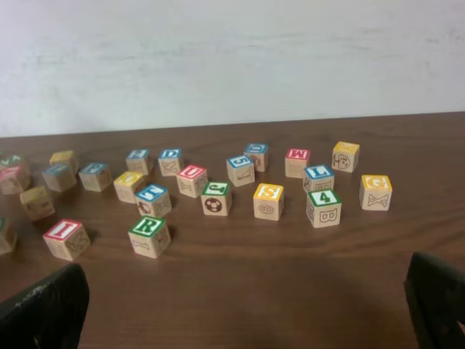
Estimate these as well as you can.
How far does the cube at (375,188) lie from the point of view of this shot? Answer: 355 mm.
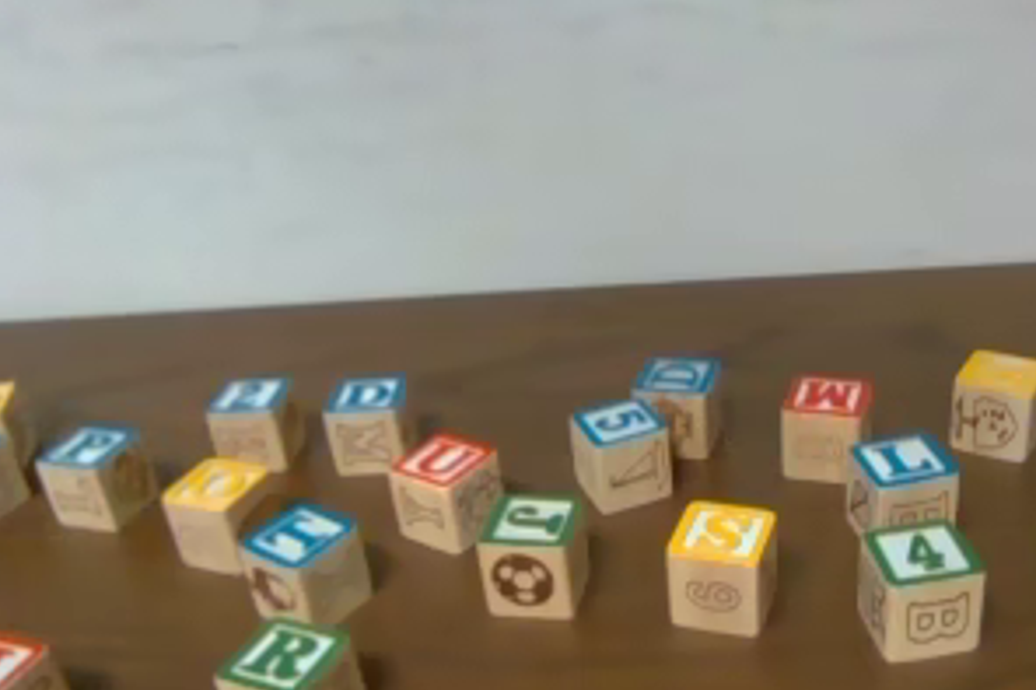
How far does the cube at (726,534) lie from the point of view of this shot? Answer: 363 mm.
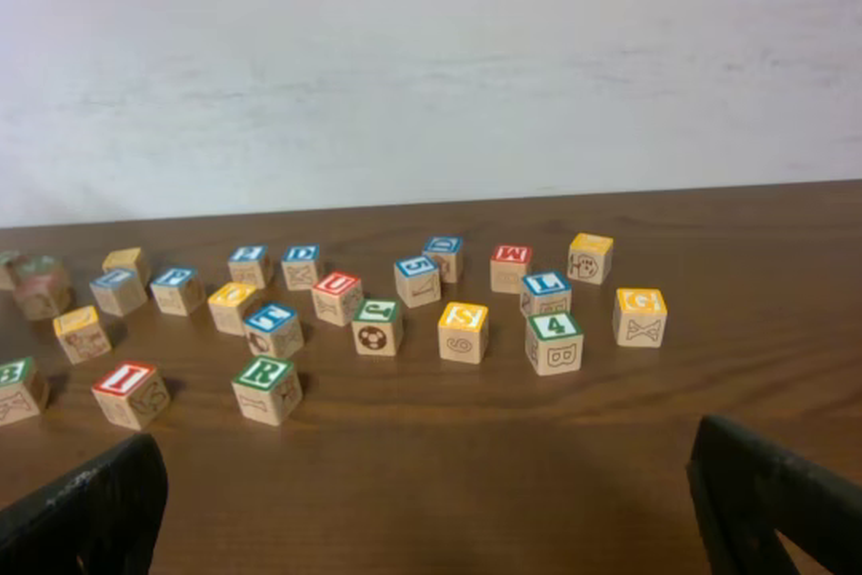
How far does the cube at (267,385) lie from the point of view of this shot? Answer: 320 mm.
